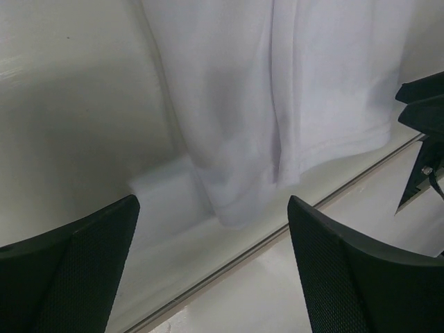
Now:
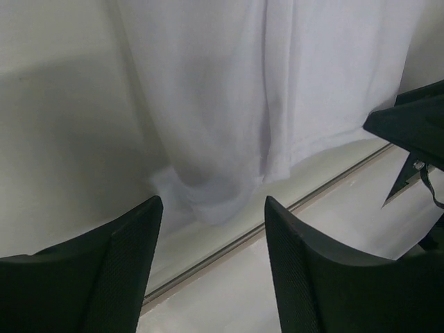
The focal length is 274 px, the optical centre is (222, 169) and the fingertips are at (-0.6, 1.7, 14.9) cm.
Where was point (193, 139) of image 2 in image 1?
[214, 146]
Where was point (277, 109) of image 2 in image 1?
[285, 122]
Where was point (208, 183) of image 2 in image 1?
[228, 188]
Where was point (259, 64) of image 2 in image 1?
[268, 82]
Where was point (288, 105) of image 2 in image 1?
[295, 117]
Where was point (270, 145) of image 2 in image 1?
[280, 154]
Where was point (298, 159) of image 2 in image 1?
[307, 167]
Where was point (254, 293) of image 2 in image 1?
[267, 305]
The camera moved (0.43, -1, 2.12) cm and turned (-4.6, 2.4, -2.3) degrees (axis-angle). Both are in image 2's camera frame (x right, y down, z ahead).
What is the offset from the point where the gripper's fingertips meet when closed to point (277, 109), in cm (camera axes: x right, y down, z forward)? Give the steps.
In image 1: (285, 122)
Lens distortion: small
Without the rotation = (285, 122) rotated by (4.6, -2.4, 2.3) degrees = (276, 102)
Disparity in y = 102 - 109 = -7 px, too small to triangulate
Estimated depth ≈ 14.9 cm
Right of the camera = (x - centre x) × depth / focal length = (277 - 222) × 14.9 / 274 = 3.0 cm
Down from the camera = (y - centre y) × depth / focal length = (109 - 169) × 14.9 / 274 = -3.3 cm
From the fingertips = (right, down, depth) - fingertips = (3.0, -3.3, 14.9) - (-0.6, 1.7, 14.9) = (3.6, -5.0, 0.0) cm
Is that point where the fingertips would close? no
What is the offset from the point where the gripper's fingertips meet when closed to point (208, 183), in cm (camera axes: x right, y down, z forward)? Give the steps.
In image 1: (228, 188)
Lens distortion: small
Without the rotation = (228, 188) rotated by (4.6, -2.4, 2.3) degrees = (216, 166)
Disparity in y = 166 - 183 = -17 px
Pixels from centre = 166 - 169 = -3 px
Depth = (focal length × move down - pixels from centre × move ahead) / disparity = (274 × (-1) - (-3) × 2.12) / (-17) = (-274 - (-6.36)) / (-17) = -267.64 / (-17) = 15.7 cm
Right of the camera = (x - centre x) × depth / focal length = (208 - 222) × 15.7 / 274 = -0.8 cm
Down from the camera = (y - centre y) × depth / focal length = (183 - 169) × 15.7 / 274 = 0.8 cm
From the fingertips = (right, down, depth) - fingertips = (-0.8, 0.8, 15.7) - (-0.6, 1.7, 14.9) = (-0.2, -0.9, 0.8) cm
Is that point where the fingertips would close? maybe
